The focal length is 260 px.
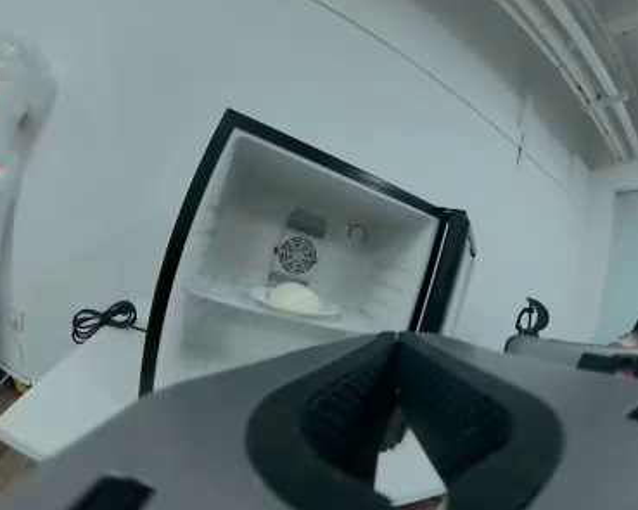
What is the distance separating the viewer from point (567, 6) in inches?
25.42

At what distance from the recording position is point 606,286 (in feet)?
4.631

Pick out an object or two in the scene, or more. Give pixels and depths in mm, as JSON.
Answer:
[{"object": "plate", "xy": [261, 296], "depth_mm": 458}]

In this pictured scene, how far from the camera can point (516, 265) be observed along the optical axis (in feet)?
4.473

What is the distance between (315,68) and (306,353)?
117.8 centimetres

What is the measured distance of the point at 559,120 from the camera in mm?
1392

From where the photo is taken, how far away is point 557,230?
148.0cm

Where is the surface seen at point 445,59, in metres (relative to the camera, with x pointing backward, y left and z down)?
(-1.071, -0.646, -1.086)

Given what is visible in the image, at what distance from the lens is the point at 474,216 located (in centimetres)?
123.6

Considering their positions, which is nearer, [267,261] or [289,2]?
[267,261]

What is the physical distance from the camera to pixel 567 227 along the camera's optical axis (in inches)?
59.90

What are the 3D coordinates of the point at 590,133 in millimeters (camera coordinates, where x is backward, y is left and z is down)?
(-1577, -2801, -1205)

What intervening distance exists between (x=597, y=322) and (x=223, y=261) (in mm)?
2725

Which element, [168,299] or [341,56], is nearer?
[168,299]

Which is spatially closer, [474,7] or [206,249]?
[206,249]

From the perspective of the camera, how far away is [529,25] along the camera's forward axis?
813mm

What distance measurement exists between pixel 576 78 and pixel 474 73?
81.6 cm

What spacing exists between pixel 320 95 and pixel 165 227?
2.533 ft
